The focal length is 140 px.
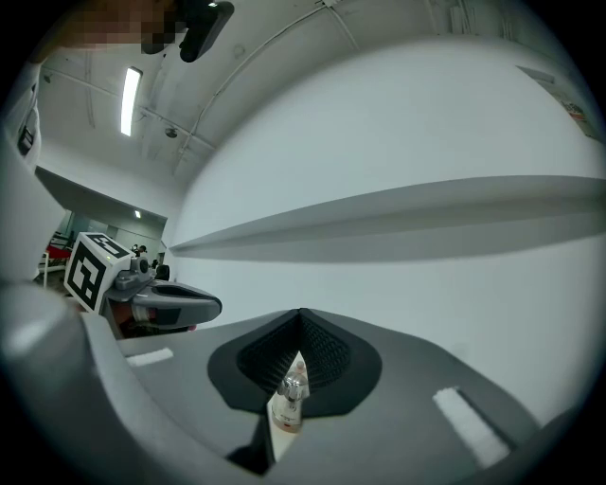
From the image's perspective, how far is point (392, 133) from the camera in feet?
1.079

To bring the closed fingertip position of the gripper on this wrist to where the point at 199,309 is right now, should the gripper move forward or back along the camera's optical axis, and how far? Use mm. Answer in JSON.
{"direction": "forward", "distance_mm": 22}

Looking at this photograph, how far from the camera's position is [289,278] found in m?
0.593

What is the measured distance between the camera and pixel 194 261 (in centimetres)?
134.0

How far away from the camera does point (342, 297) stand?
45.2 cm

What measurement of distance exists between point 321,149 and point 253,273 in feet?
2.175

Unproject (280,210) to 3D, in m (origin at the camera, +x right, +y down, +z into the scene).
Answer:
(-0.078, -0.107, 0.489)

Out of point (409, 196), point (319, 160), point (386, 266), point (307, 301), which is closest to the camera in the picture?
point (409, 196)

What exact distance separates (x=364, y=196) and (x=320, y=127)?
0.417 metres

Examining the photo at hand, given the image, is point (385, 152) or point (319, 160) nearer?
point (385, 152)

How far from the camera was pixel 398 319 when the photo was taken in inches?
13.39

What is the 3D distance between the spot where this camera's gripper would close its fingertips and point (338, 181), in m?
0.376

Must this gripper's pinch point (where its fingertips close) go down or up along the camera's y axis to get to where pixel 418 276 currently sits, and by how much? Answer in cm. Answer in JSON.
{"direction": "down", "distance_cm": 4.9}

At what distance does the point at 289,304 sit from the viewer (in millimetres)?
556

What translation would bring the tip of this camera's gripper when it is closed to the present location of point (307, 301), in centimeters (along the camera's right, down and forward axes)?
(2.3, 17.7, 41.1)

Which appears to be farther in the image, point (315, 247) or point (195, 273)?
point (195, 273)

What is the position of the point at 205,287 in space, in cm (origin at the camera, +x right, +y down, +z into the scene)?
(-81.3, 38.8, 103.1)

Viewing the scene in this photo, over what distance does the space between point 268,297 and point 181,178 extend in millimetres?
3418

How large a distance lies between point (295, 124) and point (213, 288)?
1.208m

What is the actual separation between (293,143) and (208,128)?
1860 millimetres

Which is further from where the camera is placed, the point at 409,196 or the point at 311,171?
the point at 311,171

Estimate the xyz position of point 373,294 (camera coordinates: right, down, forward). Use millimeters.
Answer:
(219, 164, 402)

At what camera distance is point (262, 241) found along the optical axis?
751 mm

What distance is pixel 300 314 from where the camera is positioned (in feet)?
0.318

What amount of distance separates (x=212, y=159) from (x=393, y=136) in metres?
2.090

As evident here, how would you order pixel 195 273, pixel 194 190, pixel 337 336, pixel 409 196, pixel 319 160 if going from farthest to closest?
pixel 194 190 → pixel 195 273 → pixel 319 160 → pixel 409 196 → pixel 337 336

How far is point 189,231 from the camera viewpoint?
121.2 cm
